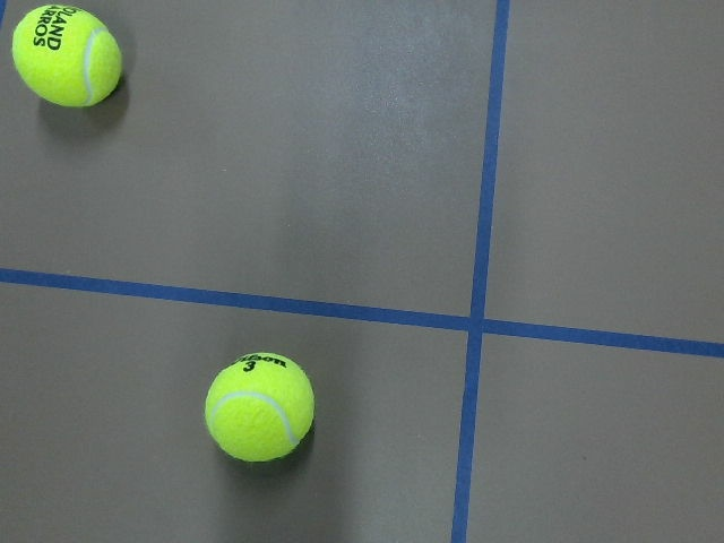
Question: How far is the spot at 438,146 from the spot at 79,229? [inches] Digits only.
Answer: 10.9

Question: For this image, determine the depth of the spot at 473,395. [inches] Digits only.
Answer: 14.7

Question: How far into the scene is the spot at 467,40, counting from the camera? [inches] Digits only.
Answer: 16.0

